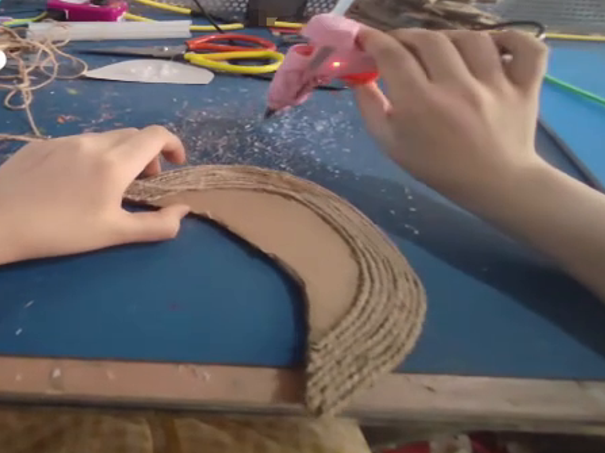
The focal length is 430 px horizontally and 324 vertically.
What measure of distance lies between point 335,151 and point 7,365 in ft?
0.965

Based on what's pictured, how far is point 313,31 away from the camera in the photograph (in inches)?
10.56

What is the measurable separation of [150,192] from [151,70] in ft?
0.690

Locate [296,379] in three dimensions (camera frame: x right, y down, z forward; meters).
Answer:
(-0.008, 0.090, 0.246)

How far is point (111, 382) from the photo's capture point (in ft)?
0.685

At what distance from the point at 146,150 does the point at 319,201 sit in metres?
0.133

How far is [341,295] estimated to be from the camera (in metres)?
0.269

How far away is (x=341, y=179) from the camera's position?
350 mm

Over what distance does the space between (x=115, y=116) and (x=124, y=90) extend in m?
0.055

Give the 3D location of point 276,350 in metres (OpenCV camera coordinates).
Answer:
(-0.016, 0.076, 0.246)

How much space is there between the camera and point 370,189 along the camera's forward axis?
35.1 cm

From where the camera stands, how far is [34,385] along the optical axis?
0.193m

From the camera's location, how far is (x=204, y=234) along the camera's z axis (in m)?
0.271

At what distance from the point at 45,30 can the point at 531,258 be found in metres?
0.478

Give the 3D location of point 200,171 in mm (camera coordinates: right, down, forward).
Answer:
(-65, -46, 300)

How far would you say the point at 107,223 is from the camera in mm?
217

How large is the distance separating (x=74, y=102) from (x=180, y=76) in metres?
0.121

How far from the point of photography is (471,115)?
28.2 cm
